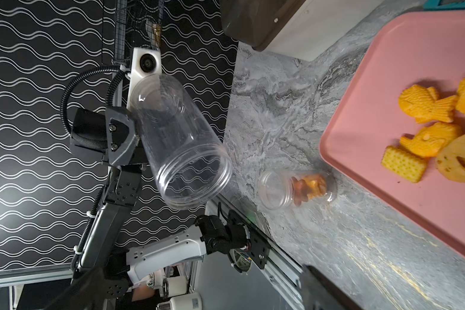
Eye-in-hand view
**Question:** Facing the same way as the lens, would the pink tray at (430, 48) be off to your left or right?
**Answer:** Right.

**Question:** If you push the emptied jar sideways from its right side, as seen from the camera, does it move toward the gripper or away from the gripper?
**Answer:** Toward the gripper.

